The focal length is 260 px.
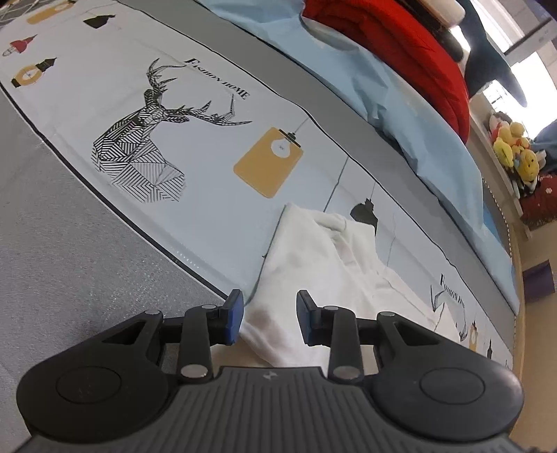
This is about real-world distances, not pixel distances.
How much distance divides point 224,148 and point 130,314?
218mm

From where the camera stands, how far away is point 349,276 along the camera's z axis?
326 millimetres

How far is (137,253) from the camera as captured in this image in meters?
0.217

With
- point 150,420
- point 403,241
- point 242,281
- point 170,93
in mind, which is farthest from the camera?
point 403,241

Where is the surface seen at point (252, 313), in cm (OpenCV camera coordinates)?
(-1.9, 7.8, 24.8)

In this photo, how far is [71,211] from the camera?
0.642 feet

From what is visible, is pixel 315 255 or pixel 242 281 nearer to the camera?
pixel 242 281

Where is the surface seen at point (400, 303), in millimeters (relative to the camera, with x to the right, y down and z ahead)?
(199, 106, 358)

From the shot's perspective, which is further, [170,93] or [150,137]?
[170,93]

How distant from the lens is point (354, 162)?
426 millimetres

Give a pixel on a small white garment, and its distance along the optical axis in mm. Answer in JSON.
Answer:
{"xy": [313, 275], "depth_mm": 298}

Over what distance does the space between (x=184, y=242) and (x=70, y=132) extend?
0.194 meters

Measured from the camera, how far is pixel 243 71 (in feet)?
1.257

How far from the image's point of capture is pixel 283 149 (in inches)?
13.86

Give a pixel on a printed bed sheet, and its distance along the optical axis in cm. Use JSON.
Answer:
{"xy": [195, 157], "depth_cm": 28.2}

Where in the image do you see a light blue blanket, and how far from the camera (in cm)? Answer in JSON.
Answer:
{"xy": [400, 105], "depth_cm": 49.1}

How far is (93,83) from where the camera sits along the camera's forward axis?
9.59 inches

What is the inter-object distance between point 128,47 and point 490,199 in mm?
1425

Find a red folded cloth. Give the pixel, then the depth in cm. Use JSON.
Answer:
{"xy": [400, 45], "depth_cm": 42.2}

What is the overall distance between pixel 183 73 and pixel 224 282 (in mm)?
313

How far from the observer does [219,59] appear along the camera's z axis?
36.9 centimetres
